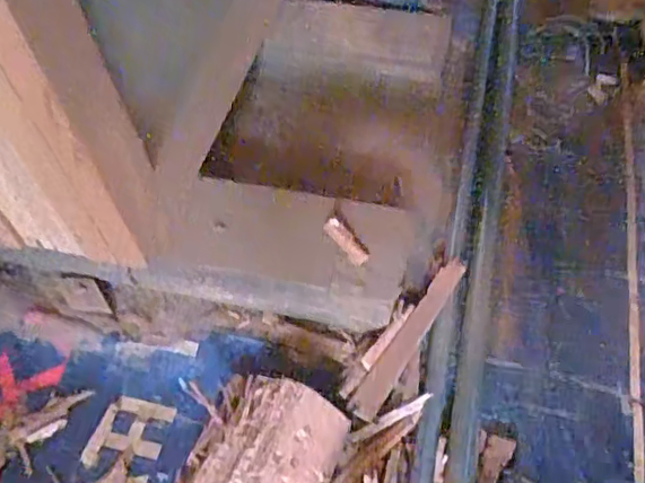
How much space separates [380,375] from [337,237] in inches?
5.59

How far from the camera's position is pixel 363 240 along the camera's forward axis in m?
0.670

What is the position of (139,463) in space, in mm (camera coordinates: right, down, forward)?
(-171, 207, 625)

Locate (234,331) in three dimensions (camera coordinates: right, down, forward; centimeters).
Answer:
(-9.0, 9.2, 68.3)

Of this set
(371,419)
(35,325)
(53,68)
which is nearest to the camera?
(53,68)

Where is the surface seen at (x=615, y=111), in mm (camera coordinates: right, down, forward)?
(281, -125, 627)

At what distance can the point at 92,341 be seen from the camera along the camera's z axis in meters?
0.690

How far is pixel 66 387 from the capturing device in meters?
0.673

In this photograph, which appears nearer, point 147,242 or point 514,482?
point 514,482

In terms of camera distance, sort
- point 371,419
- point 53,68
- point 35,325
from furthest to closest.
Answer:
point 35,325
point 371,419
point 53,68

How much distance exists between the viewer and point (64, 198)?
620 millimetres

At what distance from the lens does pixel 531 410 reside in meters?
0.621

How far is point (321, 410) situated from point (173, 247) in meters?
0.218

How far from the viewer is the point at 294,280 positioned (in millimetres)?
667

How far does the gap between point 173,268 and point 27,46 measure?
0.807 ft

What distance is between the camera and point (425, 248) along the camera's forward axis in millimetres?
687

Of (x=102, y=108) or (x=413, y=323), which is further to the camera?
(x=413, y=323)

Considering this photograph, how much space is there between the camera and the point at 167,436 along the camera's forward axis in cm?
63.8

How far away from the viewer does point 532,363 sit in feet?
2.131

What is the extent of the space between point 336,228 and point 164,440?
0.861ft

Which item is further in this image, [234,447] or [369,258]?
[369,258]

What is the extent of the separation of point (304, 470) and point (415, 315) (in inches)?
7.36

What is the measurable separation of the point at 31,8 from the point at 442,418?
0.482 metres
